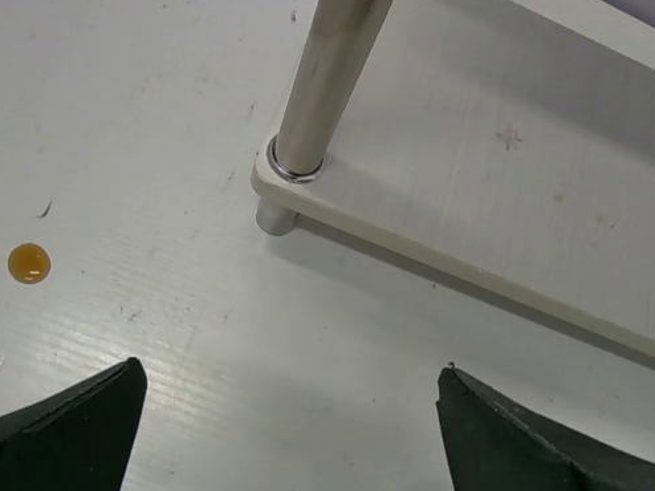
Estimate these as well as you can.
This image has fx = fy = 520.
How far is the metal leg at (348,20) beyond where the jaws currently end, along the gripper axis? Answer in millimeters.
=> approx. 107 millimetres
What lateral correction lines the TCP up with the metal leg at (348,20)? Answer in millimeters.
=> right: 17 millimetres
